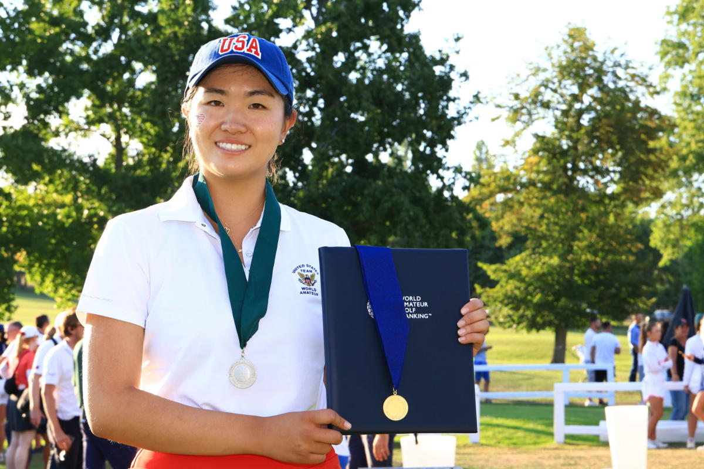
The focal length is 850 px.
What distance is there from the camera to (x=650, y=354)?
13977 millimetres

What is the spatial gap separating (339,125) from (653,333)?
1215 cm

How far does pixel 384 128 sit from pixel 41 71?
10905 mm

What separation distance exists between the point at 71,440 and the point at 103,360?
7596 millimetres

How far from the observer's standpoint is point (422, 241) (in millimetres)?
24703

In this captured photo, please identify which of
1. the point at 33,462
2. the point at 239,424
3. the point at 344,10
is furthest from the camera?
the point at 344,10

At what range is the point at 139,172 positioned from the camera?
27797 millimetres

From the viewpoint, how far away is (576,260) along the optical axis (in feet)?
122

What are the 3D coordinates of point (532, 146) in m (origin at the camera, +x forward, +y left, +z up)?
(37.88, -8.08, 3.96)

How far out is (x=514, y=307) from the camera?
1500 inches

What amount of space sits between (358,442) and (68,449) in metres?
3.05

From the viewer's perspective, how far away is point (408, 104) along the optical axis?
24.6 m

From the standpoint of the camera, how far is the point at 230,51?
7.35 feet

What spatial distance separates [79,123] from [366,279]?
28424 millimetres

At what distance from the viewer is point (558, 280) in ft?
122

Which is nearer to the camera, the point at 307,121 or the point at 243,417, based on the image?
the point at 243,417

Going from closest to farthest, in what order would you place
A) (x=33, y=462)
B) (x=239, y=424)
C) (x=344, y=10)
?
(x=239, y=424)
(x=33, y=462)
(x=344, y=10)

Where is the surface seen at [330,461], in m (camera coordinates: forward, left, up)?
(2.22, 0.06, -0.60)

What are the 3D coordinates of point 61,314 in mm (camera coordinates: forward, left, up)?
(9453, 3245, -896)

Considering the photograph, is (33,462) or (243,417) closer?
(243,417)

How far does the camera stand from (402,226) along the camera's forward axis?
23.6 meters

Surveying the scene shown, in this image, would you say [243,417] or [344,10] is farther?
[344,10]

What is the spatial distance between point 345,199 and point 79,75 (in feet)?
30.8
